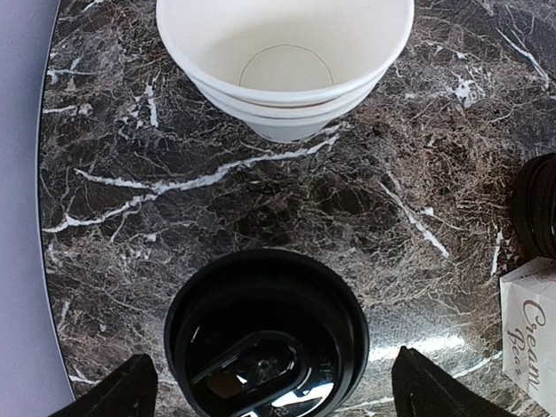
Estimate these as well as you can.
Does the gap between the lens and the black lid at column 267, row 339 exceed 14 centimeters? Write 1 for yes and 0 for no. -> 0
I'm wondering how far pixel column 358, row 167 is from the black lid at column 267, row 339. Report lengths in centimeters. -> 15.6
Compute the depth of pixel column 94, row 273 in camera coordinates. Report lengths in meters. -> 0.234
